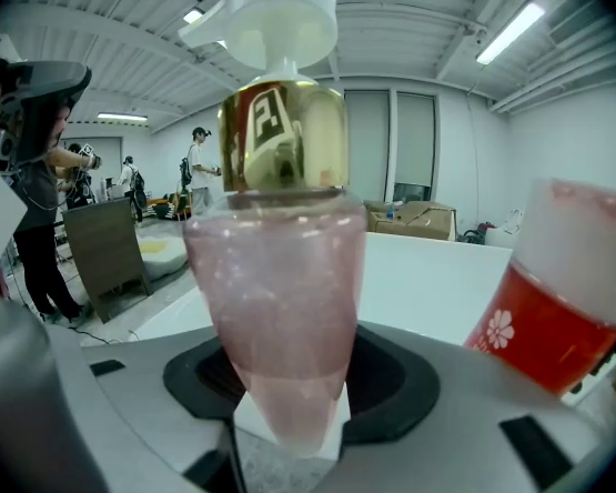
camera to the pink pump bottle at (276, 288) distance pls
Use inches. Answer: Roughly 2.4 in.
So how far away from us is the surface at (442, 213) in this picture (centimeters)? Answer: Roughly 141.1 cm.
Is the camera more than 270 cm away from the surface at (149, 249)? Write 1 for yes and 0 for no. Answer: 0
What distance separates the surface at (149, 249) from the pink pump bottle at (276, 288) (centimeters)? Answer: Roughly 199.8 cm.
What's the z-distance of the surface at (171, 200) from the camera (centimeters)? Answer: Roughly 379.2 cm.
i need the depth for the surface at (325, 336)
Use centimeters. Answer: Roughly 6.7 cm.
